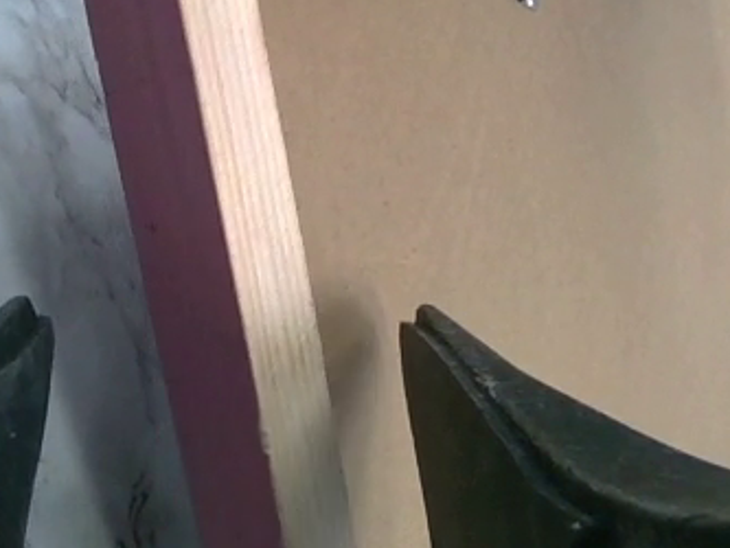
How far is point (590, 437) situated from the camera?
9.2 cm

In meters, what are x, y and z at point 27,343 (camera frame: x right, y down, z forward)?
(-0.052, 0.011, 0.129)

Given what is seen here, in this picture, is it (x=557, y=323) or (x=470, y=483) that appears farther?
(x=557, y=323)

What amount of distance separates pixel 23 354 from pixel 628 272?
0.553 ft

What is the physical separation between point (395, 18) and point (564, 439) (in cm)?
9.5

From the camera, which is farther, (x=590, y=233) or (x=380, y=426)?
(x=590, y=233)

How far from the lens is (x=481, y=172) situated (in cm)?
18.4

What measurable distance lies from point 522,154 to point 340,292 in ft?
0.232

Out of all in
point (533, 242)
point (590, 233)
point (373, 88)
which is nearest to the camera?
point (373, 88)

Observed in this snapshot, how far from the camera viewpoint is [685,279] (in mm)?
275

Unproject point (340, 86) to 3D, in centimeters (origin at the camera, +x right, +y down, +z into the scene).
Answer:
(-0.4, -3.2, 14.7)

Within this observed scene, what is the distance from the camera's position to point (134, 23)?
0.371 ft

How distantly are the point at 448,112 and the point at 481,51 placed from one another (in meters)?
0.019

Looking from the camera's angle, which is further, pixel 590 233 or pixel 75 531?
pixel 590 233

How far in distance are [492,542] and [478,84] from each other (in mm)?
112

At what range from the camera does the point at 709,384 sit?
289 millimetres

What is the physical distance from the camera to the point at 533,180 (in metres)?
0.202

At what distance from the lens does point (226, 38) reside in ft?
0.374

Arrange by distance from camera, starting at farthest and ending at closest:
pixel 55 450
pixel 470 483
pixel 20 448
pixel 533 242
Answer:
pixel 533 242
pixel 55 450
pixel 20 448
pixel 470 483

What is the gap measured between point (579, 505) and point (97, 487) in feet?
0.461

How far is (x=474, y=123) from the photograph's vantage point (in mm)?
183

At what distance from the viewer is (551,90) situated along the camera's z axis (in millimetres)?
210

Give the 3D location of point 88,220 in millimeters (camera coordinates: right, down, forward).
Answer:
(-66, -13, 199)
